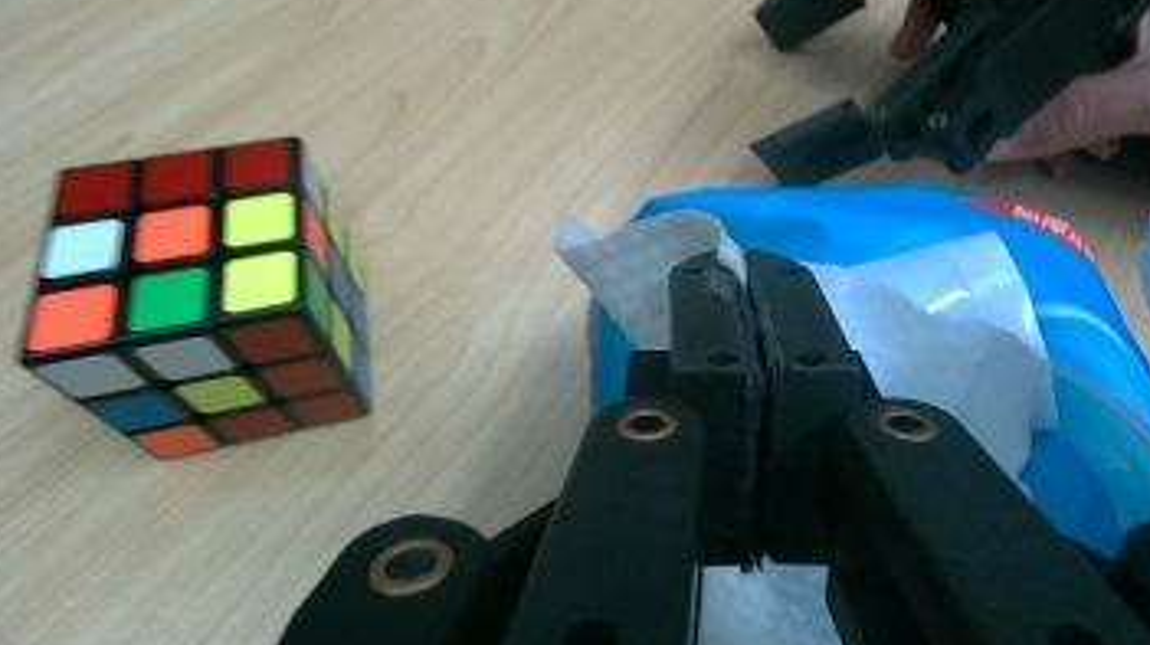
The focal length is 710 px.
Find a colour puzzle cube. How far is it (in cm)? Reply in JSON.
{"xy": [198, 329], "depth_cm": 15.2}
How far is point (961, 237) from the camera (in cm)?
15.0
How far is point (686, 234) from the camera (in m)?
0.120
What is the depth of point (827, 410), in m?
0.079
